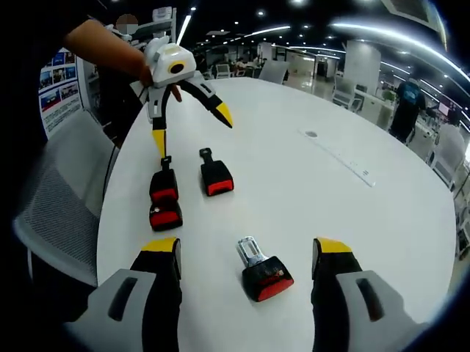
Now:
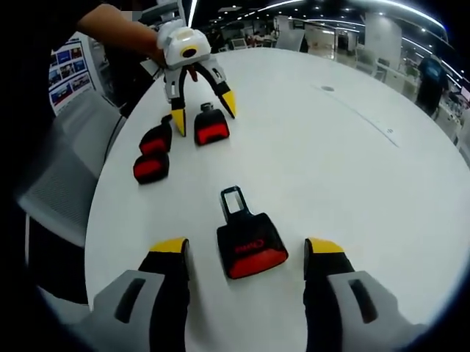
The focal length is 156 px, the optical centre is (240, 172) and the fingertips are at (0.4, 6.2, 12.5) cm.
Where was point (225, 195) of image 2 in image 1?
[242, 244]
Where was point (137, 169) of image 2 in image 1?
[154, 218]
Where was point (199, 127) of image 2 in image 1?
[208, 181]
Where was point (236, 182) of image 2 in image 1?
[249, 233]
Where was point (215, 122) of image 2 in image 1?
[221, 175]
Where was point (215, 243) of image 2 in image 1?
[238, 282]
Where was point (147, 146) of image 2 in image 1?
[159, 194]
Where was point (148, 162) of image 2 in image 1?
[165, 213]
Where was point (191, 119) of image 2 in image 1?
[192, 165]
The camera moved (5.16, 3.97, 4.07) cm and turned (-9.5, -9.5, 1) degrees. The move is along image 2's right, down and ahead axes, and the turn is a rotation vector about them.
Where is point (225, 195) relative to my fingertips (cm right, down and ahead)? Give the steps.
Same point in image 1: (242, 244)
Lens distortion: small
Without the rotation = (242, 244) rotated by (9.5, 9.5, -1) degrees = (268, 215)
Shift in x = 268 − 225 = 43 px
Pixels from centre = 268 − 240 = 28 px
Depth = (focal length × move right − pixels from centre × move ahead) / shift = (156 × 5.16 − 28 × 4.07) / 43 = (804.96 − 113.96) / 43 = 691 / 43 = 16.1 cm
Right of the camera = (x − centre x) × depth / focal length = (225 − 240) × 16.1 / 156 = -1.5 cm
Down from the camera = (y − centre y) × depth / focal length = (195 − 172) × 16.1 / 156 = 2.4 cm
Offset = (right, down, depth) − fingertips = (-1.5, 2.4, 16.1) − (0.4, 6.2, 12.5) = (-1.9, -3.8, 3.6) cm
Is that point where the fingertips would close? no
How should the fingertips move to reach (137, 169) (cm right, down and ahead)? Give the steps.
Same point in image 1: (154, 218)
Lens distortion: too large to triangulate
Depth ≈ 18.0 cm
Right of the camera ≈ -14.1 cm
Down from the camera ≈ -0.5 cm
Offset = (right, down, depth) − fingertips = (-14.1, -0.5, 18.0) − (0.4, 6.2, 12.5) = (-14.5, -6.7, 5.5) cm
Is that point where the fingertips would close? no
